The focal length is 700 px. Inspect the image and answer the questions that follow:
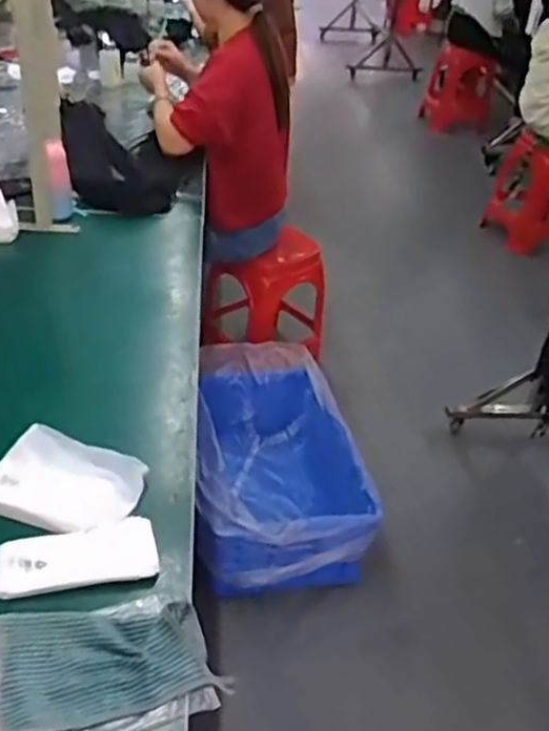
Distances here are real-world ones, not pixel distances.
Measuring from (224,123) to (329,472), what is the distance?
93.9cm

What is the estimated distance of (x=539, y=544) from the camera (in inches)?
67.69

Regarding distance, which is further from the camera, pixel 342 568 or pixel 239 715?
pixel 342 568

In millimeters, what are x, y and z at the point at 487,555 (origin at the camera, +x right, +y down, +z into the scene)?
(516, 471, 1717)

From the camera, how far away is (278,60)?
1798mm

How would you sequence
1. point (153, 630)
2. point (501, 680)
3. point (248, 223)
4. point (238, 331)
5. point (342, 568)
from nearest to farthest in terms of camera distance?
point (153, 630), point (501, 680), point (342, 568), point (248, 223), point (238, 331)

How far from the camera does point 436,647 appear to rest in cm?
161.4

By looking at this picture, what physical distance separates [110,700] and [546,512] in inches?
58.10

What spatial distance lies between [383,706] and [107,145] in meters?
1.563

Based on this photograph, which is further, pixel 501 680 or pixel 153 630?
pixel 501 680

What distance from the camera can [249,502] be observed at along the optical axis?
1.912 m

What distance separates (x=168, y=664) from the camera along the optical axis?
70.0 cm

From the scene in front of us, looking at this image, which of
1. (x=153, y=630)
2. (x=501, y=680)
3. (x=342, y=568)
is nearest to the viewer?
(x=153, y=630)

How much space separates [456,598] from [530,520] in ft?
1.092

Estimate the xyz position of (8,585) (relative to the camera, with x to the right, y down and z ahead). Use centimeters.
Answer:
(-30.5, 25.4, 75.8)

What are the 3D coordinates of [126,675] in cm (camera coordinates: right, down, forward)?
(-15.4, 32.4, 68.8)

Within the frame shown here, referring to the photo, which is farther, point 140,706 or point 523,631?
point 523,631

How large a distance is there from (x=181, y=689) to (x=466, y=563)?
116.4 cm

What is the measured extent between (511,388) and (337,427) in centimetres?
77.7

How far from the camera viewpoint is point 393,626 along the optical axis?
166.1 centimetres

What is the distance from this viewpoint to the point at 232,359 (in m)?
1.962

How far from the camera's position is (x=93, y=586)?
2.575 ft

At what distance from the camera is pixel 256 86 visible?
1.769 m
